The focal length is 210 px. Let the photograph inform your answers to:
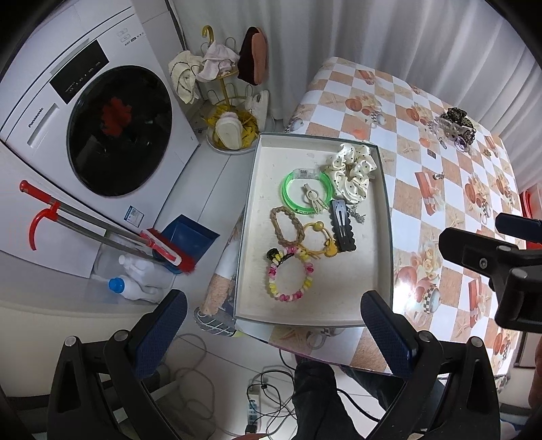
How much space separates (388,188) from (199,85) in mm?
1317

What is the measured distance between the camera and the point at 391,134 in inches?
14.57

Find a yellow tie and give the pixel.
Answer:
(322, 240)

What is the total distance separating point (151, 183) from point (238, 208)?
1.392 ft

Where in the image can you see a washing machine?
(85, 118)

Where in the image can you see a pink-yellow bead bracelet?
(290, 278)

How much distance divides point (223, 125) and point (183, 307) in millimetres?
901

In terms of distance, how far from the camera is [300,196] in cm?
32.3

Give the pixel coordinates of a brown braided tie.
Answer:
[286,225]

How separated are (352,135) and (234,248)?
12.34 inches

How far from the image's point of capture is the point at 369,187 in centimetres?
32.7

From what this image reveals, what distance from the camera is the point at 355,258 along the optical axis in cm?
29.1

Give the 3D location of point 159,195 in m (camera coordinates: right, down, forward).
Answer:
(-0.545, -0.170, 0.885)

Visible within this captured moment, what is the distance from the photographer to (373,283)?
280 millimetres

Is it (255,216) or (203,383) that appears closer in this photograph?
(255,216)

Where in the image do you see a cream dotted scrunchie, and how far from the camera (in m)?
[352, 173], 0.303 m

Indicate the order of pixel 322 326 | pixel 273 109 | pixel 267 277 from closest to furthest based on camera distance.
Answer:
pixel 322 326 → pixel 267 277 → pixel 273 109

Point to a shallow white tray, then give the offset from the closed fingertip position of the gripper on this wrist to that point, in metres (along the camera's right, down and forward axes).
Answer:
[339,298], offset (0.094, 0.060, 0.145)

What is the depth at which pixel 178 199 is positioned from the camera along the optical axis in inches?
38.79

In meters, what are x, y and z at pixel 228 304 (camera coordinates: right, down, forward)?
(-0.065, 0.106, 0.287)

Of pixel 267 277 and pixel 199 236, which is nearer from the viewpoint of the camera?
pixel 267 277

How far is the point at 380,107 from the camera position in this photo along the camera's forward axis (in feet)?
1.311

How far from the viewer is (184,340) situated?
2.560ft
